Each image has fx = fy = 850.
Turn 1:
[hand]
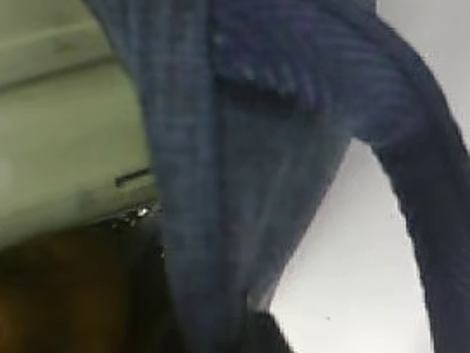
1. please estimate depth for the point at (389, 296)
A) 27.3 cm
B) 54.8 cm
A
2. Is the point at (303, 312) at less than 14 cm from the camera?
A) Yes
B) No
B
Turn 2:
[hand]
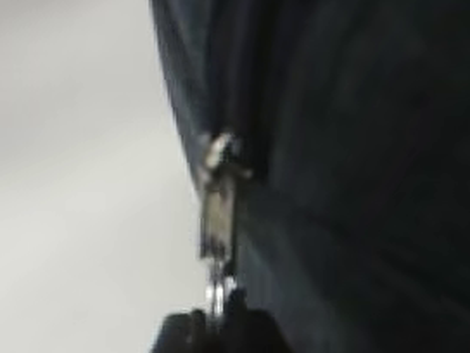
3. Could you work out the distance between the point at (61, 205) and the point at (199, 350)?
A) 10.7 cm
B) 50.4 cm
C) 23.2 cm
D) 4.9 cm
A
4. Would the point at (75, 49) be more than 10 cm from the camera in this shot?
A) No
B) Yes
B
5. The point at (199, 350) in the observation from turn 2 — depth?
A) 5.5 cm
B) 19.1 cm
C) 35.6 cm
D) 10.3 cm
D
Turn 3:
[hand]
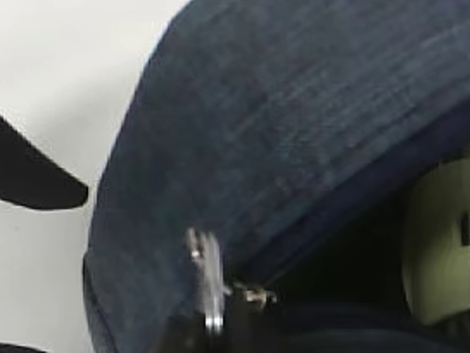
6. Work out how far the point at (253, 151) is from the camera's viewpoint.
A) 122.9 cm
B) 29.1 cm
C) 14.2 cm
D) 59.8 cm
C
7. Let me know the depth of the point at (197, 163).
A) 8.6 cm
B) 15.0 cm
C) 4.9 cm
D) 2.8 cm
B
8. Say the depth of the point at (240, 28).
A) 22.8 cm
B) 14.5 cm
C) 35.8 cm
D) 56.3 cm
B
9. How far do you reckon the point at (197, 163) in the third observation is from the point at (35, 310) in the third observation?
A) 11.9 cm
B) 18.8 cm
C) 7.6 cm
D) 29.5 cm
B
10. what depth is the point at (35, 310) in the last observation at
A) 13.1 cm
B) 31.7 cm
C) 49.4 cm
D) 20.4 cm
B
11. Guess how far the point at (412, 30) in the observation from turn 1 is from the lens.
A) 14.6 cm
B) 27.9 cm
B
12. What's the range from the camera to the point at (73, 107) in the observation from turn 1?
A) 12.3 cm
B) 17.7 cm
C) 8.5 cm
B
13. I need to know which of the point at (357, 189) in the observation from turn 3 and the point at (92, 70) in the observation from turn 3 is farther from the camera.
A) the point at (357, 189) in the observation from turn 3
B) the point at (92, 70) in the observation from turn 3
B
